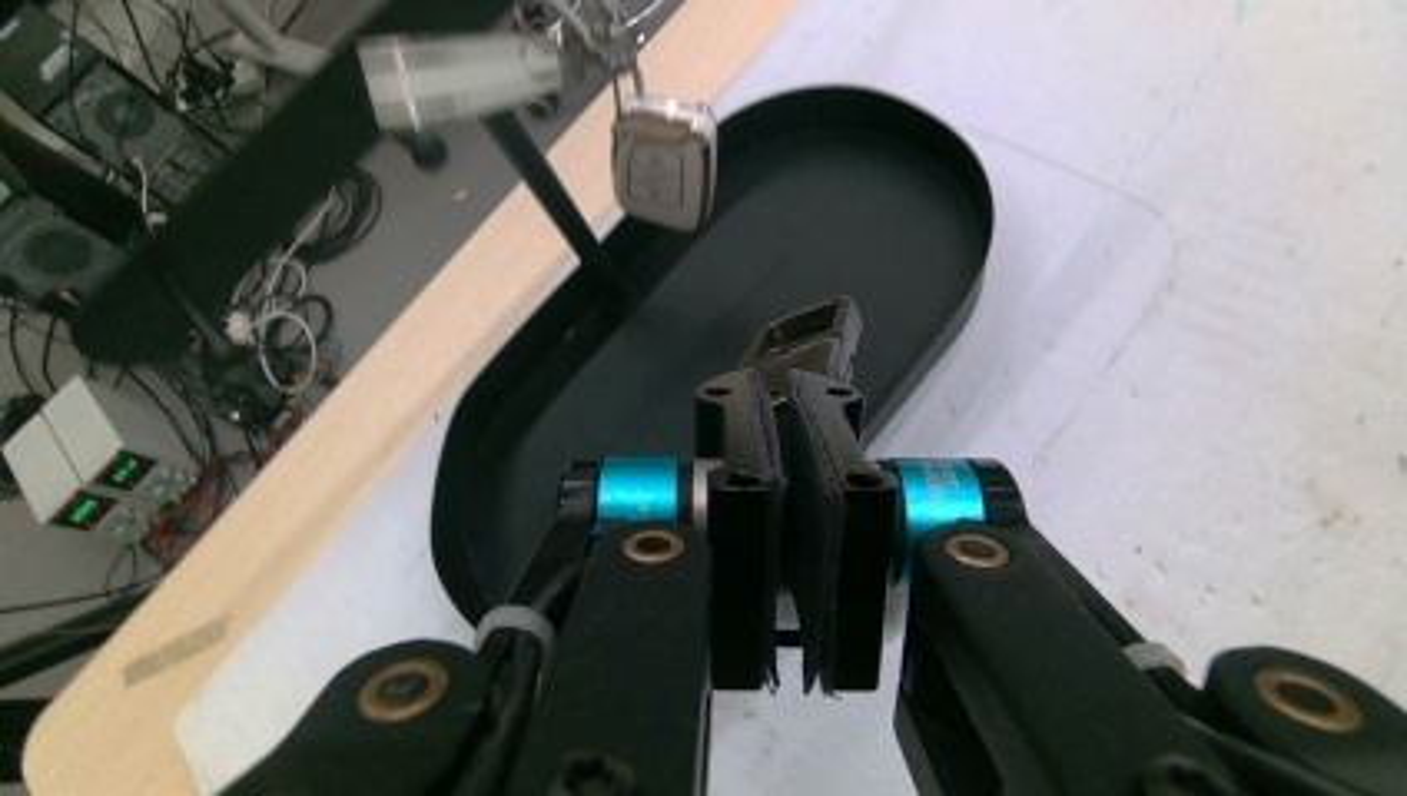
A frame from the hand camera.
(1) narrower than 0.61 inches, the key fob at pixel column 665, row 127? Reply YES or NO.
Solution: NO
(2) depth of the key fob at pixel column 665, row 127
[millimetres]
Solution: 248 millimetres
